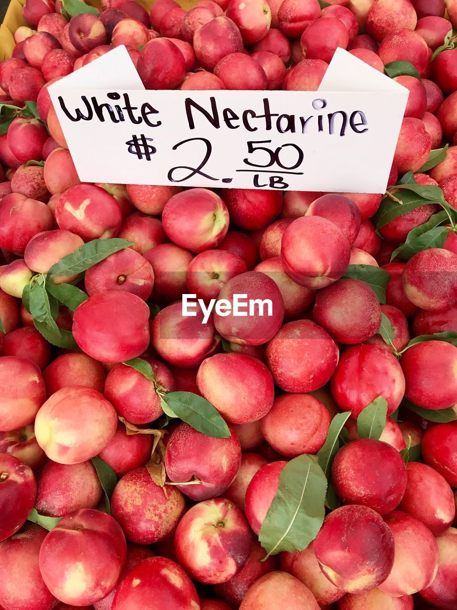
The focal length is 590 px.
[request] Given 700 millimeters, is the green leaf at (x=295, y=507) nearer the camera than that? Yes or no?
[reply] yes
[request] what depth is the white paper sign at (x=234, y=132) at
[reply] The camera is 48.8 centimeters from the white paper sign at (x=234, y=132).
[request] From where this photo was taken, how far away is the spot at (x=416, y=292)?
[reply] The camera is 48.0 centimeters from the spot at (x=416, y=292).
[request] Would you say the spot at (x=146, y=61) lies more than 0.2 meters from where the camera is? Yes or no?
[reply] yes
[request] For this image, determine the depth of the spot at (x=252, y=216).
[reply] Approximately 53.2 centimeters.
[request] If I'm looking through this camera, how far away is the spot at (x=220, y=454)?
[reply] Maybe 41.3 centimeters.
